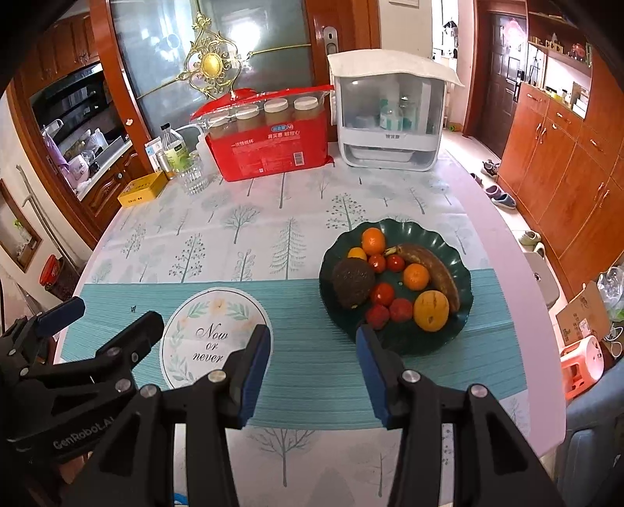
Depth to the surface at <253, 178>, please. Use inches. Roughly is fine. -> Around 23 inches.
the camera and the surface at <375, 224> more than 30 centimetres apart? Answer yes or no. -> Yes
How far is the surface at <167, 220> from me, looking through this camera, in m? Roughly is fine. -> Its depth is about 0.53 metres.
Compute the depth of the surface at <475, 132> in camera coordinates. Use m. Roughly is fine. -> About 2.21 metres.
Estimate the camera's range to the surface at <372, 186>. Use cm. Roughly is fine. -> It's roughly 51 centimetres from the lens.
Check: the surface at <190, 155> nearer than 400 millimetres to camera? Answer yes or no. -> No
